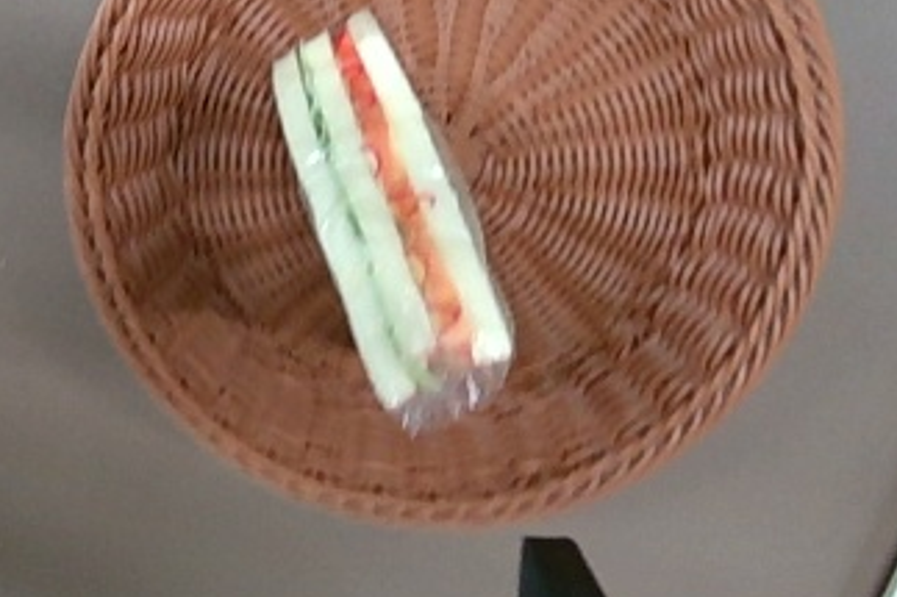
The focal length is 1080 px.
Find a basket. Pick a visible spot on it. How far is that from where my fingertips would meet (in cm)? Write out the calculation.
Where the fingertips would meet: pixel (210, 551), depth ≈ 16.3 cm
Basket: pixel (601, 18), depth ≈ 42.9 cm
Forward = object depth - fingertip depth = 42.9 - 16.3 = 26.6 cm
Right of the fingertips ≈ 13.6 cm
Down from the fingertips ≈ -12.7 cm
Total distance = √(forward² + right² + down²) = √(26.6² + 13.6² + (-12.7)²) = 32.5 cm
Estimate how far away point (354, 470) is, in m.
0.46
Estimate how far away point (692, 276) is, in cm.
44.7
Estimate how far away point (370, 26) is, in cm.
40.8
